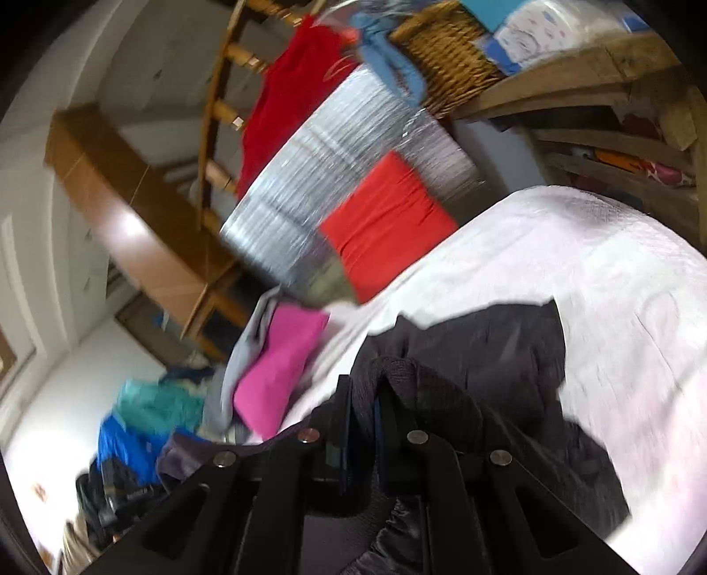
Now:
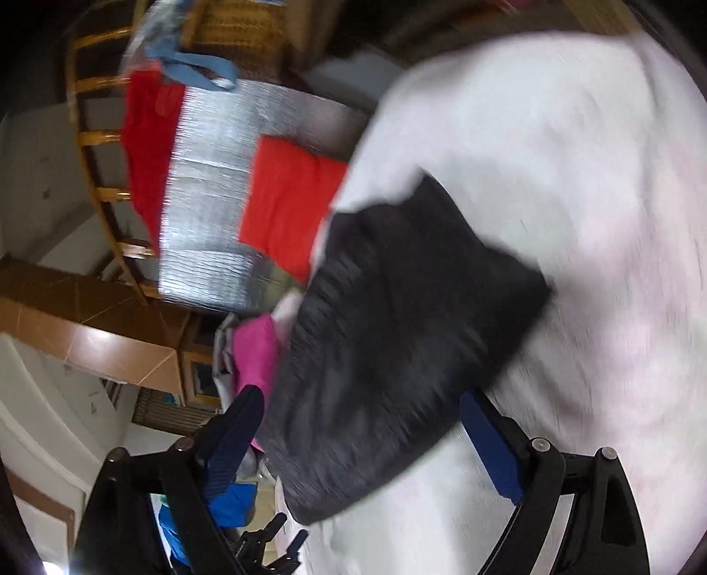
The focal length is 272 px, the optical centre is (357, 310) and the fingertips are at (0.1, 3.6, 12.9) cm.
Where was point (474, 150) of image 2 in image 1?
[589, 303]
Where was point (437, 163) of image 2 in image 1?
[555, 290]
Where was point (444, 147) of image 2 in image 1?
[564, 280]
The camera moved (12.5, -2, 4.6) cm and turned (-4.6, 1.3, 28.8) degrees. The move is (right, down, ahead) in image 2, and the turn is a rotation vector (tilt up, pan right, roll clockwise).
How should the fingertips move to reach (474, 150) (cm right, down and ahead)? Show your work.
Same point in image 1: (589, 303)
Lens distortion: too large to triangulate
Depth: about 19.5 cm
Right of the camera: about 10.4 cm
Down from the camera: about -14.3 cm
Offset = (right, down, depth) - fingertips = (10.4, -14.3, 19.5) - (0.1, 3.6, 12.9) = (10.3, -17.9, 6.6) cm
Would closing now pinch that exact spot? no
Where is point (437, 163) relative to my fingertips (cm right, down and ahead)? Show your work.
Same point in image 1: (555, 290)
Lens distortion: too large to triangulate
Depth: about 24.4 cm
Right of the camera: about 8.3 cm
Down from the camera: about -15.2 cm
Offset = (right, down, depth) - fingertips = (8.3, -15.2, 24.4) - (0.1, 3.6, 12.9) = (8.2, -18.8, 11.5) cm
Would closing now pinch that exact spot? no
